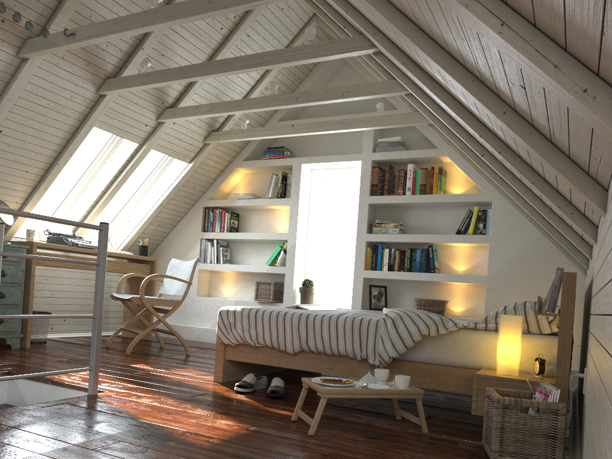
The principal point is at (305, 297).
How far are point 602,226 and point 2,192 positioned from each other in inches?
158

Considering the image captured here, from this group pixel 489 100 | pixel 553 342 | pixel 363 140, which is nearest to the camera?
pixel 489 100

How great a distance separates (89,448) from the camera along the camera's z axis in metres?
1.70

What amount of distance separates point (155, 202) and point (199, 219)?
52 cm

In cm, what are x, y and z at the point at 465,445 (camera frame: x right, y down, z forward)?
(63, 58, 208)

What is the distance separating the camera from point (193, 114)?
13.5 ft

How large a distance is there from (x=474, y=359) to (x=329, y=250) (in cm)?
291

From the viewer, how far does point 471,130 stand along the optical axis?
80.4 inches

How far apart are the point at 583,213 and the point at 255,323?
67.2 inches

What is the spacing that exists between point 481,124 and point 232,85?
9.89 feet

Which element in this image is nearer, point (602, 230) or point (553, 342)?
point (602, 230)

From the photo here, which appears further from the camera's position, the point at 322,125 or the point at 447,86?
the point at 322,125

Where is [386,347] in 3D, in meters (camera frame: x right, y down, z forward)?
(0.38, 0.23, 2.48)

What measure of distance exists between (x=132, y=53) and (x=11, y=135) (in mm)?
1007

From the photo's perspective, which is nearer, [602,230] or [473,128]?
[602,230]

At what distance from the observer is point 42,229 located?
4713 mm

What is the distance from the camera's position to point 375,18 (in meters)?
2.04

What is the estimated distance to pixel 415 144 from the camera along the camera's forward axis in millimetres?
4655

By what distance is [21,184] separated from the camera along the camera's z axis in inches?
157

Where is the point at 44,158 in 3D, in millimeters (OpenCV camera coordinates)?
(-1952, -1039, 3924)

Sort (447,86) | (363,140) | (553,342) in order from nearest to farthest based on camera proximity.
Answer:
1. (447,86)
2. (553,342)
3. (363,140)

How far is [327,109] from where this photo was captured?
506cm

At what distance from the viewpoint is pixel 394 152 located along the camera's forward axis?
14.9 feet
